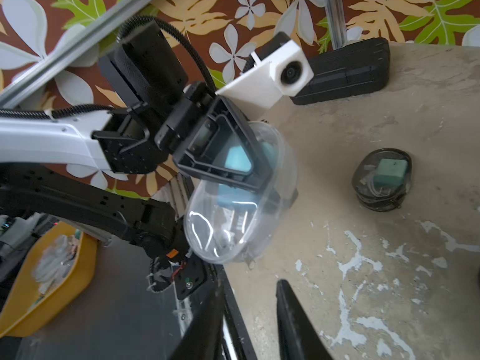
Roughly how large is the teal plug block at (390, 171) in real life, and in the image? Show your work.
Actual size ≈ 4.6 cm
Edge pixels: (389, 186), (391, 159)
Apparent size = √((391 − 389)² + (186 − 159)²) = 27 px
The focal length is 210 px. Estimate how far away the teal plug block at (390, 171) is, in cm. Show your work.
Depth = focal length × actual size / apparent size = 210 × 4.6 / 27 = 35.8 cm
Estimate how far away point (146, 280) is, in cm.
50.7
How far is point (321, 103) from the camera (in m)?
0.59
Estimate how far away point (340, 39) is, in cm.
74.8
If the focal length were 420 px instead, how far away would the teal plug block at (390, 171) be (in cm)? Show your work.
Depth = focal length × actual size / apparent size = 420 × 4.6 / 27 = 71.6 cm
